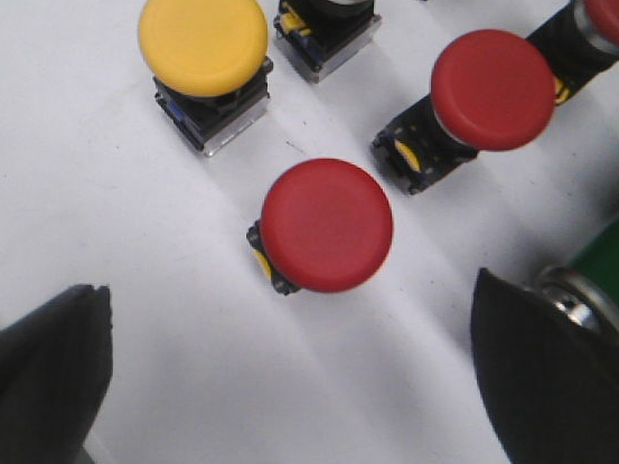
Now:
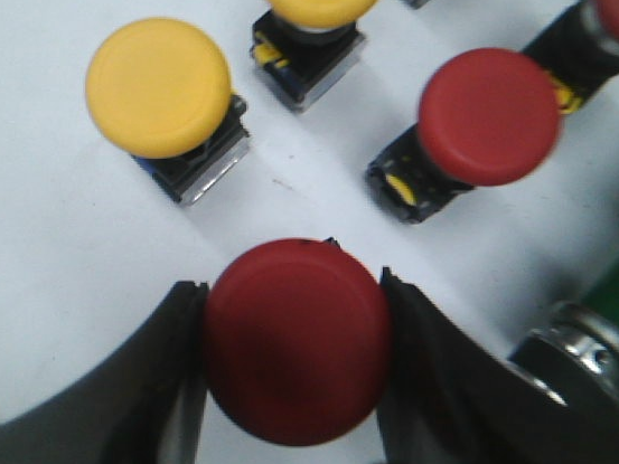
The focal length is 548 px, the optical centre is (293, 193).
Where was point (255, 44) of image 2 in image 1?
[281, 13]
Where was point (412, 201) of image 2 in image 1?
[417, 168]
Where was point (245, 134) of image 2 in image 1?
[267, 95]
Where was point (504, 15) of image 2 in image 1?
[508, 13]
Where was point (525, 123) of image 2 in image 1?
[524, 97]
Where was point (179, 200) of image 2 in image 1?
[201, 148]
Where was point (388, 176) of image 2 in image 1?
[397, 142]
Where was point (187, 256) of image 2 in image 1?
[201, 204]
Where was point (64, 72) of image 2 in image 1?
[99, 24]
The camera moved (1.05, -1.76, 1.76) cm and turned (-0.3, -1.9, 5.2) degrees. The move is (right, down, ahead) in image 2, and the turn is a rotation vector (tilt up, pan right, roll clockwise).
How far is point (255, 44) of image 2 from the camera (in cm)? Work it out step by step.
In image 1: (281, 13)
Lens distortion: small
Without the rotation = (281, 13) rotated by (0.3, 1.9, -5.2) degrees = (283, 11)
Shift in y = 11 - 44 = -33 px
Pixels from centre = 11 - 193 = -182 px
Depth = (focal length * move down - pixels from centre * move ahead) / shift = (548 * (-1.76) - (-182) * 1.76) / (-33) = (-964.48 - (-320.32)) / (-33) = -644.16 / (-33) = 19.5 cm
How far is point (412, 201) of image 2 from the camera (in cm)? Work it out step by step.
In image 1: (417, 168)
Lens distortion: small
Without the rotation = (417, 168) rotated by (0.3, 1.9, -5.2) degrees = (433, 153)
Shift in y = 153 - 201 = -48 px
Pixels from centre = 153 - 193 = -40 px
Depth = (focal length * move down - pixels from centre * move ahead) / shift = (548 * (-1.76) - (-40) * 1.76) / (-48) = (-964.48 - (-70.4)) / (-48) = -894.08 / (-48) = 18.6 cm
